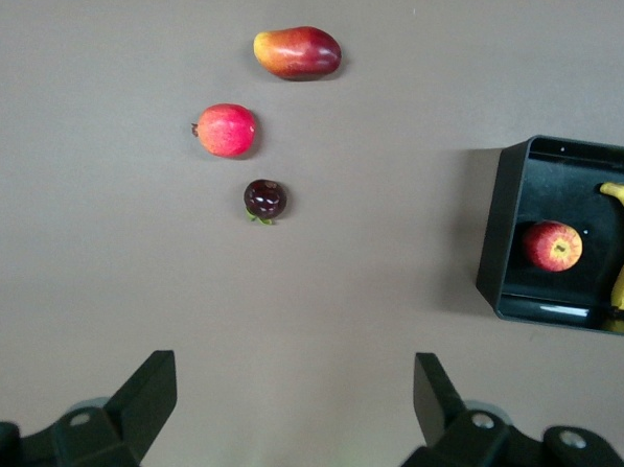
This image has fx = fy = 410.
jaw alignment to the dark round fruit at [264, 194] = Left by 2.7 inches, up by 2.5 inches.
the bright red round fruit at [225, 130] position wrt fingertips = Left by 4.6 inches, up by 5.9 inches, forward by 15.4 inches.
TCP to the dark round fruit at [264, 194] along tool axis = 16.2 inches.
